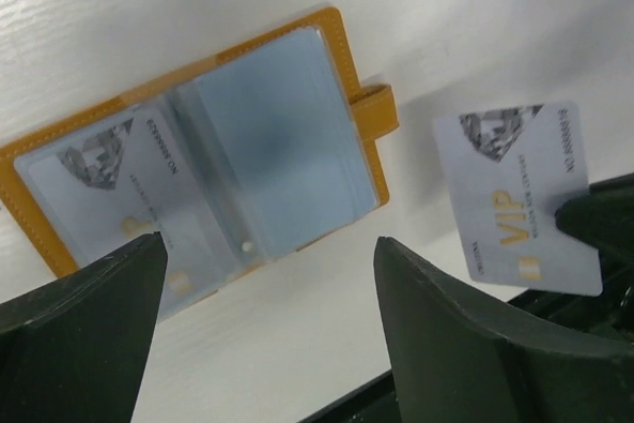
Is the left half of the image free of the pale credit card at (x=510, y=149)?

yes

To drag the pale credit card at (x=510, y=149) away from the centre of the photo, which way should it be pulled, right or left?

right

